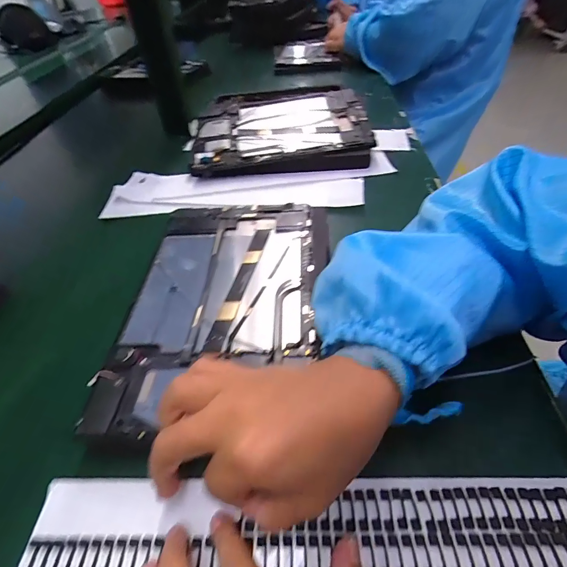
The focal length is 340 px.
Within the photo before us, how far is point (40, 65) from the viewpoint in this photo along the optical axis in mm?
1244

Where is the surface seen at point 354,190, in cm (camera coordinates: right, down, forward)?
(9.0, -11.8, 43.6)

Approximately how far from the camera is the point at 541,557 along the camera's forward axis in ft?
0.567

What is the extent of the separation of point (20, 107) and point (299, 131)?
1.427m

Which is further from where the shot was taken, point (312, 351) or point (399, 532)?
point (312, 351)

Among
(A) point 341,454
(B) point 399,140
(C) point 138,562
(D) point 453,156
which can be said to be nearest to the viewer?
(A) point 341,454

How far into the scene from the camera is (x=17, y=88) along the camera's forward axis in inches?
49.99

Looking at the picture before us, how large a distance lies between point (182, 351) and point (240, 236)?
13.2 cm

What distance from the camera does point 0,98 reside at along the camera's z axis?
1.289m

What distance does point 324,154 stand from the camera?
1.457 ft

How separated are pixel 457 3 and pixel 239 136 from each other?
0.513m

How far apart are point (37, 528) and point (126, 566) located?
5.9cm

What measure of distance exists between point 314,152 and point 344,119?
0.084m

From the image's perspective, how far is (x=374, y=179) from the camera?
1.421 ft

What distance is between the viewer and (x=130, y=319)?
26.8 cm

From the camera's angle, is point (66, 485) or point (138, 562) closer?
point (138, 562)

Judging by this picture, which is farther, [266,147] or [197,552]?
[266,147]

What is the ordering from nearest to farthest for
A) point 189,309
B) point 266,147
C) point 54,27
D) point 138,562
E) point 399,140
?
point 138,562 → point 189,309 → point 266,147 → point 399,140 → point 54,27

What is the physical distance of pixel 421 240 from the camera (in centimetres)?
21.6

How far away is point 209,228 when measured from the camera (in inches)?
13.64

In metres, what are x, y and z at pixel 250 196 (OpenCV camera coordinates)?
(-0.041, -0.108, 0.429)

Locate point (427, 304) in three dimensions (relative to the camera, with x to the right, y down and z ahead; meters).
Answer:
(0.075, 0.011, 0.179)

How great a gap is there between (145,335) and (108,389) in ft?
0.145
